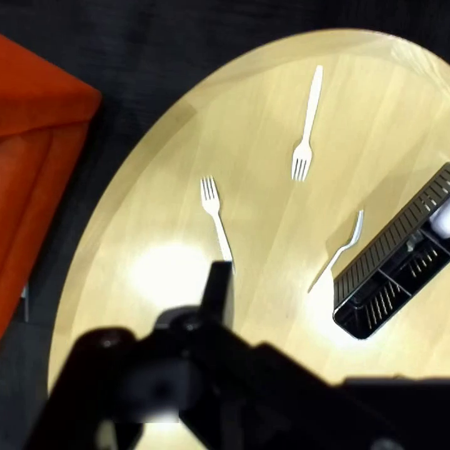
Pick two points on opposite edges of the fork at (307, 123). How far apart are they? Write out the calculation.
Real size ≈ 15.9 cm
Opposite edges: (298, 180), (317, 65)
Size in pixels = √((317 - 298)² + (180 - 65)²) = 117 px
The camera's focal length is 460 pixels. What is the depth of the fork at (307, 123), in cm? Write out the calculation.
Depth = focal length · real size / size in pixels = 460 · 15.9 / 117 = 62.5 cm
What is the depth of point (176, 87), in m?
1.14
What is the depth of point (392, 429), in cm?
7.3
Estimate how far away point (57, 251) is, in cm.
128.6
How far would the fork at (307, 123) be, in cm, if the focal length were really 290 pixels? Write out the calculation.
Depth = focal length · real size / size in pixels = 290 · 15.9 / 117 = 39.4 cm
